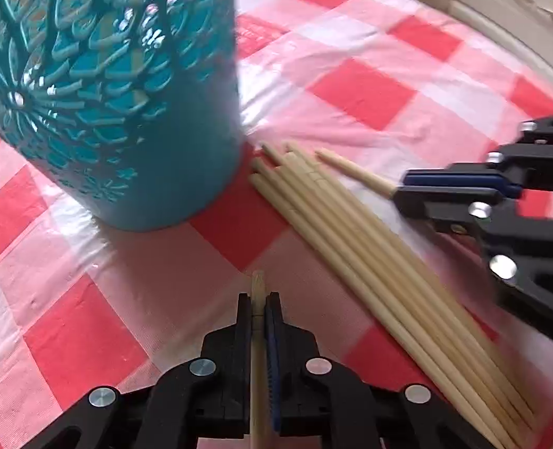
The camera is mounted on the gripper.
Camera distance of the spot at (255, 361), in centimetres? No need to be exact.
~12cm
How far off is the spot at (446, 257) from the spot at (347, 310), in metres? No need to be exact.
~0.06m
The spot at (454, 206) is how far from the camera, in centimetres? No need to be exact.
~12cm
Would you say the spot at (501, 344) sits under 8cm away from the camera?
no
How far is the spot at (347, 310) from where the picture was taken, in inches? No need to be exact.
~5in
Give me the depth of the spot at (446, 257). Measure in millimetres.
~139mm
